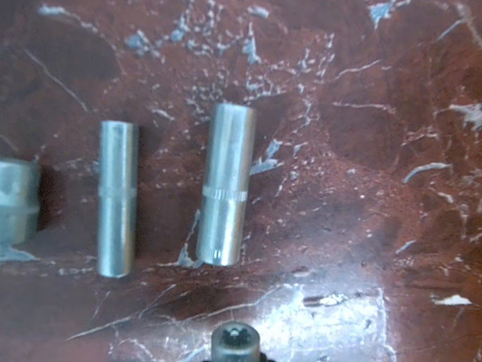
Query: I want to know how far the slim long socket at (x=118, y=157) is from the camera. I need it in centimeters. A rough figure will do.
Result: Around 10 cm.
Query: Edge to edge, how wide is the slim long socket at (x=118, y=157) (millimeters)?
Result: Around 11 mm.
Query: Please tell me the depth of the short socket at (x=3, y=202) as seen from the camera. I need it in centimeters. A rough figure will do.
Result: Around 9 cm.
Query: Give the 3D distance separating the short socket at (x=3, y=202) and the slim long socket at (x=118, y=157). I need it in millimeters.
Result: Around 35 mm.
